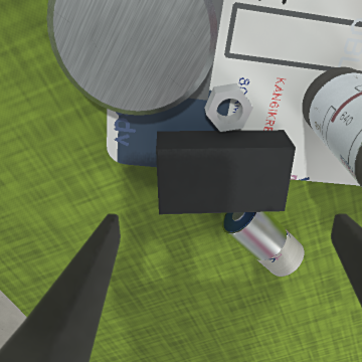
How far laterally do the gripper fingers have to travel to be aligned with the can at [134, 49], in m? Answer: Left: 0.041m.
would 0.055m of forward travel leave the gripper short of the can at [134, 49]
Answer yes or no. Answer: Yes.
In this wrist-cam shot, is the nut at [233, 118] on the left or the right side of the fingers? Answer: Right.
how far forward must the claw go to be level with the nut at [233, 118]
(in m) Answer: 0.130m.
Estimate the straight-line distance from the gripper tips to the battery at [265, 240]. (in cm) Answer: 14.8cm.
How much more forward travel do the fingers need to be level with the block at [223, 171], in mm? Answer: 108mm.
